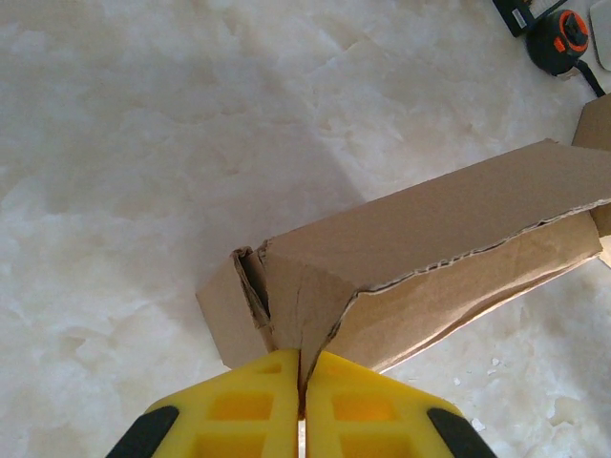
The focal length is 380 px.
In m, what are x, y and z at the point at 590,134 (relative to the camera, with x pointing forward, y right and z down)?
(0.399, 0.313, -0.105)

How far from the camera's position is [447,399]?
0.309 m

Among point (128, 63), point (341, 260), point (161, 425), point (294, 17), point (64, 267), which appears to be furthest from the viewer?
point (294, 17)

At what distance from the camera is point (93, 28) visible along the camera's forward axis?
245 mm

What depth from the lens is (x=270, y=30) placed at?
0.961 ft

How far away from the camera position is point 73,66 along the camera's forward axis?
0.237 m

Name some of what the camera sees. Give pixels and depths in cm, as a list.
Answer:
- paper box (430, 229): 9.2 cm

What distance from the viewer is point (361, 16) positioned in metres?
0.328

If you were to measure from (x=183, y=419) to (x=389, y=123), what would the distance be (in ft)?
1.007

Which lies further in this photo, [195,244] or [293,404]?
[195,244]

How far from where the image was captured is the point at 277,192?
278 mm

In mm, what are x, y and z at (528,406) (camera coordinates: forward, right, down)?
(340, 210, 160)

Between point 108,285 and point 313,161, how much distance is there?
0.550 ft

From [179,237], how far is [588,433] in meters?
0.426

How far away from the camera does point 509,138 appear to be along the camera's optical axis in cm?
37.8

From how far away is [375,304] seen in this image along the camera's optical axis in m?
0.125

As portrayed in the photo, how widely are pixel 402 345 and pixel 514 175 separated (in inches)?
2.68

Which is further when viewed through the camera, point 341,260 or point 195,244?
point 195,244
